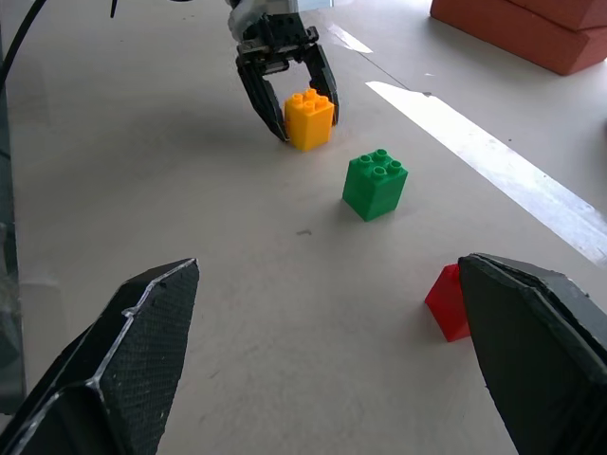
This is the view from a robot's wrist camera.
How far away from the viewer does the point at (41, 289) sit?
Roughly 221 mm.
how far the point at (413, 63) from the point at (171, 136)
Roughly 316 mm.
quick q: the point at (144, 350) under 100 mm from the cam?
Yes.
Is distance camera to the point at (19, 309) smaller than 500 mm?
Yes.
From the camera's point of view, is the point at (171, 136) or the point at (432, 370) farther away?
The point at (171, 136).
